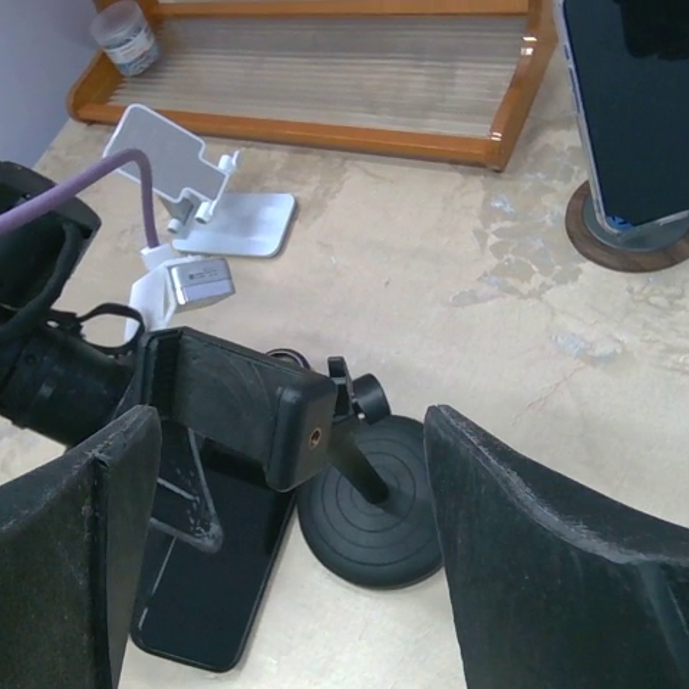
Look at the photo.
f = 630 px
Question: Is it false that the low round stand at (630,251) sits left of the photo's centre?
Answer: yes

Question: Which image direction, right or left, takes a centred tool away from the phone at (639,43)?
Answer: left

